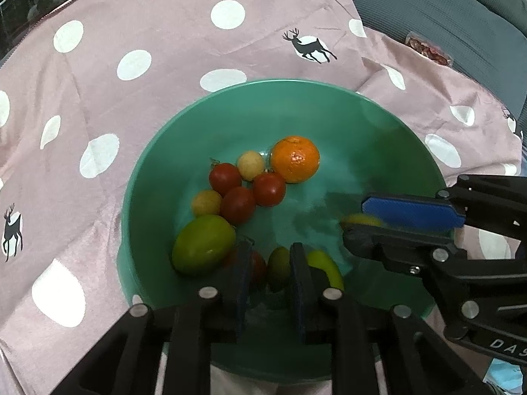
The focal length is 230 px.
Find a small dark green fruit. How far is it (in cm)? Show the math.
Pixel: (278, 269)
Opposite edges: (278, 246), (278, 289)
Span in pixels = 289 - 246 = 43 px
Physical span ≈ 3.1 cm
Depth = focal length × physical span / span in pixels = 230 × 3.1 / 43 = 16.6 cm
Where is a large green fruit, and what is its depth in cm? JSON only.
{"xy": [203, 245], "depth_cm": 14.5}
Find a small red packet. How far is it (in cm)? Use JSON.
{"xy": [428, 52], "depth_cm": 35.4}
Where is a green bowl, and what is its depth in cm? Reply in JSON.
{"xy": [129, 209], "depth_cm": 11.3}
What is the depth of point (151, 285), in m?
0.101
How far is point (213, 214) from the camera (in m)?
0.174
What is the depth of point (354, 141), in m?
0.194
